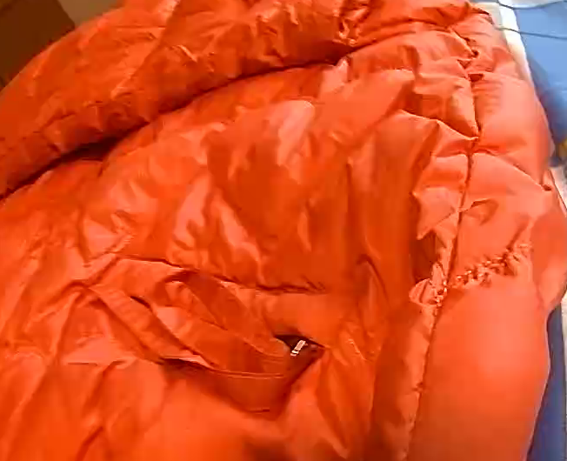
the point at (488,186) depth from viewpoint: 11.9 cm.
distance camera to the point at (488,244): 10.5 cm.
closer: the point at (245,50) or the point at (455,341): The point at (455,341).
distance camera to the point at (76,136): 36.6 cm.
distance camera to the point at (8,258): 32.2 cm.
